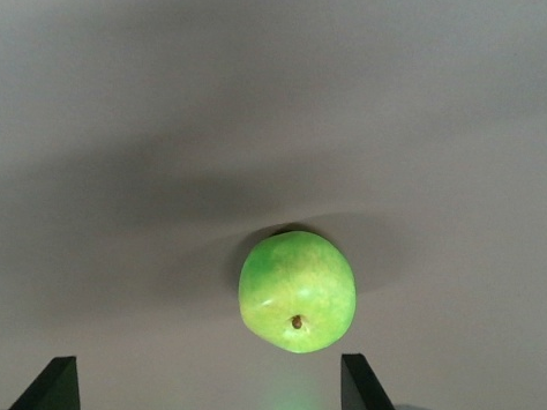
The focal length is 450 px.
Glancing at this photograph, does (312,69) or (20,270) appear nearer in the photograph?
(312,69)

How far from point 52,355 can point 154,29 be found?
0.33 meters

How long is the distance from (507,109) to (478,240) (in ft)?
0.34

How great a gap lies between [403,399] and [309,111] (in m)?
0.32

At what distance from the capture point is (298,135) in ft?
0.96

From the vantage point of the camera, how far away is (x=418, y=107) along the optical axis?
0.933 ft

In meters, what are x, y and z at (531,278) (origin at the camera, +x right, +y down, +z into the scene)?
(0.202, 0.058, 0.366)

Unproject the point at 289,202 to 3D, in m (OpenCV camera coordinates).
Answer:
(0.011, -0.002, 0.321)

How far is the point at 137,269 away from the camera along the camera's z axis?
0.35 metres

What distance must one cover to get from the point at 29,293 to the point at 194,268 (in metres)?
0.15

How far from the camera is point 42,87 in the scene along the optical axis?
10.61 inches

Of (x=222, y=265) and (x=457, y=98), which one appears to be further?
(x=222, y=265)

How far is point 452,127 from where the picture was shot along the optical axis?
0.29 m

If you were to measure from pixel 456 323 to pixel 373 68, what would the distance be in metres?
0.24

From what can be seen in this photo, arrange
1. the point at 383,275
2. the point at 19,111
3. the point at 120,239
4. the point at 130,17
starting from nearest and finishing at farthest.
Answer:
the point at 130,17
the point at 19,111
the point at 120,239
the point at 383,275

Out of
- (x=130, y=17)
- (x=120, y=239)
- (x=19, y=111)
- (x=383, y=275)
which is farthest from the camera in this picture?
(x=383, y=275)

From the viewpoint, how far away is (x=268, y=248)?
0.31 metres

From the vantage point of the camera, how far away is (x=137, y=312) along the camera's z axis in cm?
38.0

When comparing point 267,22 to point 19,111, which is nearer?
point 267,22

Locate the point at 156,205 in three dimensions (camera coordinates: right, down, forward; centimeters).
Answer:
(-8.6, 0.0, 32.0)

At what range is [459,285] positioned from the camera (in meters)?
0.37

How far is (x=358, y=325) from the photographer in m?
0.39

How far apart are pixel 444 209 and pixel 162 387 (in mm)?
315
